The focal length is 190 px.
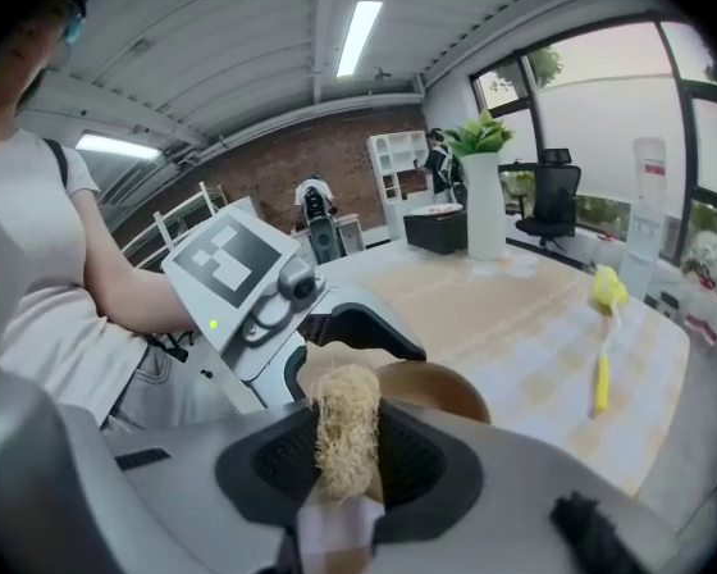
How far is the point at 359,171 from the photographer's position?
3.202 m

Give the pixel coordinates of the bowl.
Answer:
[448, 391]

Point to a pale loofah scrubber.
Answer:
(346, 429)

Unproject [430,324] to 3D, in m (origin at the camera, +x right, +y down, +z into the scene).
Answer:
(0.110, 0.056, 0.277)

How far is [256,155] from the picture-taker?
2760 millimetres

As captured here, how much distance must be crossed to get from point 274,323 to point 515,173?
3.599 metres

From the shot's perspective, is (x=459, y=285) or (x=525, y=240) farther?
(x=525, y=240)

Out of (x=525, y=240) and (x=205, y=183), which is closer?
(x=525, y=240)

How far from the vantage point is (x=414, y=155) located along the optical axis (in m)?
3.046

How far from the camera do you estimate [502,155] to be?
7.230ft

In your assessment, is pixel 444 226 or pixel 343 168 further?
pixel 343 168

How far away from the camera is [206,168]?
2.604m

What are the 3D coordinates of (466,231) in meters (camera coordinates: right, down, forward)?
(0.294, -0.156, 0.482)

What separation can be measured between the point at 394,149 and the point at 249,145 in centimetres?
247.8

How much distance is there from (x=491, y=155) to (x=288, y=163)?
11.548 ft

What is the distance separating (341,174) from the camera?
3175 mm

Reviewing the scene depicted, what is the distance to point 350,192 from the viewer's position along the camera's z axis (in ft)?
10.914

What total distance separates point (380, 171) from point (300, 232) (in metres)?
1.702

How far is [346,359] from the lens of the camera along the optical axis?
0.260 metres
